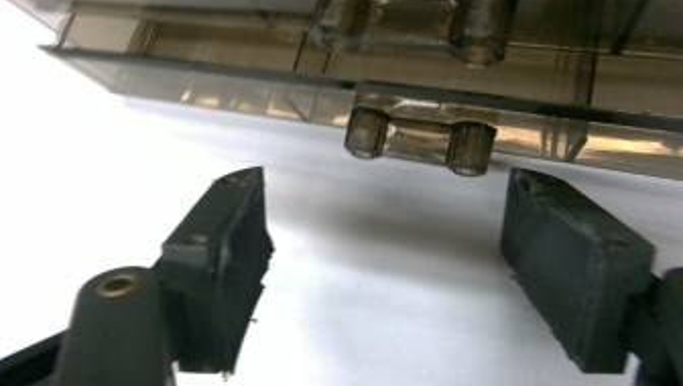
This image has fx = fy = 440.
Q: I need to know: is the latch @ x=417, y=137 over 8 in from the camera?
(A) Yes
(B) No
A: (B) No
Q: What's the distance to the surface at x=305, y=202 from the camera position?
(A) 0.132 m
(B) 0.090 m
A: (A) 0.132 m
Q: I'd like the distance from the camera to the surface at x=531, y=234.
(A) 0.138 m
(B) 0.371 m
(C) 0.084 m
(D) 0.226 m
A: (C) 0.084 m
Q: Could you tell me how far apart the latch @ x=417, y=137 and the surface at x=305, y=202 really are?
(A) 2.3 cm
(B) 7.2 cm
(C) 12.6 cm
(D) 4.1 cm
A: (D) 4.1 cm
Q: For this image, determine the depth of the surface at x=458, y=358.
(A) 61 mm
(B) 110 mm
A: (B) 110 mm
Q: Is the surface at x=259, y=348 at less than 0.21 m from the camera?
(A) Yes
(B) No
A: (A) Yes
